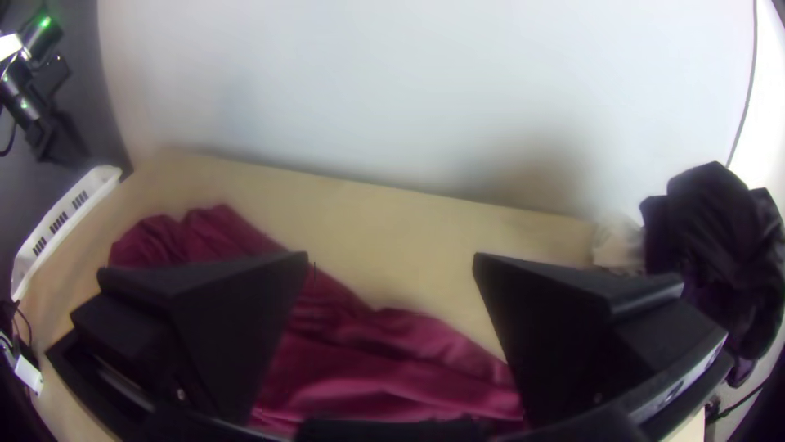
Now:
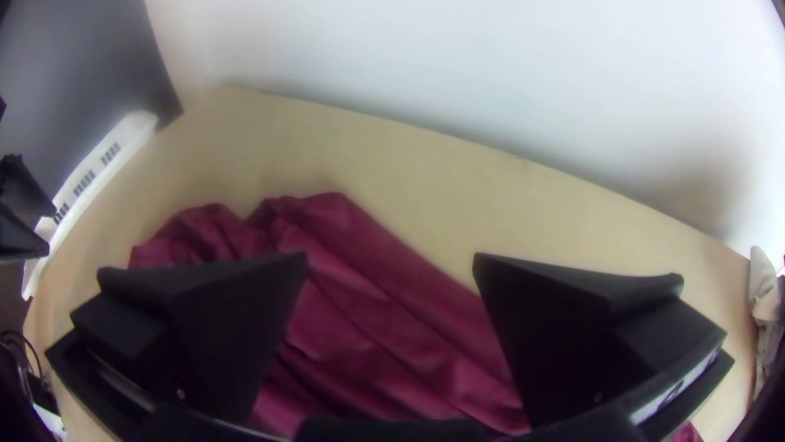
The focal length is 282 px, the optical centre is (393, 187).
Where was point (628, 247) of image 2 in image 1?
[407, 220]
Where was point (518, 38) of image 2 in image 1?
[341, 98]
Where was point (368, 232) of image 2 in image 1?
[236, 222]
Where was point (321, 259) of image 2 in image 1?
[210, 231]
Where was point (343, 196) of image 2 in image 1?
[226, 206]
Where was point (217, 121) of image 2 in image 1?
[163, 174]
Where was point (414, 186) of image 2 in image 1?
[268, 200]
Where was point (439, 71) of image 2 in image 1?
[300, 129]
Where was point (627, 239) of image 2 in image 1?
[408, 215]
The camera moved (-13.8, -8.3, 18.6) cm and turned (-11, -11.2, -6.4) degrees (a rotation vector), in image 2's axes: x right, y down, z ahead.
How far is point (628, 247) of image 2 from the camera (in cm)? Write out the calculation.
In image 1: (407, 220)
Lens distortion: too large to triangulate
Estimated depth ≈ 20.2 cm
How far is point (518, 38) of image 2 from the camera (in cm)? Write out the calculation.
In image 1: (341, 98)
Lens distortion: too large to triangulate
Estimated depth ≈ 30.3 cm
